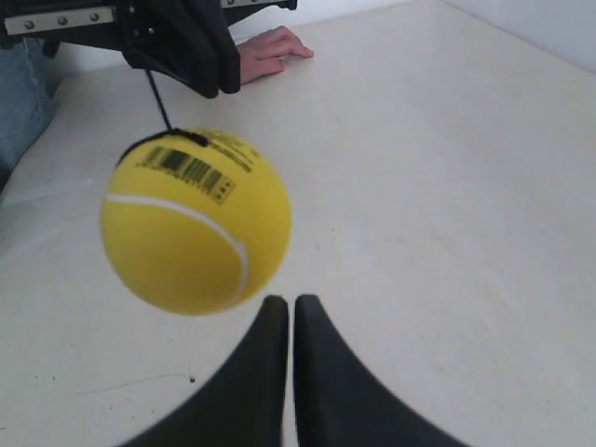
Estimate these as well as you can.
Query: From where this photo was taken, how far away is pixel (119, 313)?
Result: Roughly 33.8 centimeters from the viewpoint.
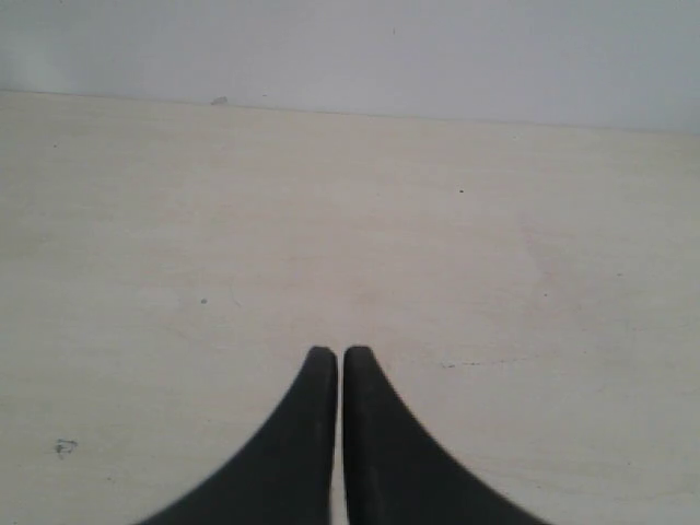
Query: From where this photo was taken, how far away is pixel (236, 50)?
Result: Roughly 63.7 centimeters from the viewpoint.
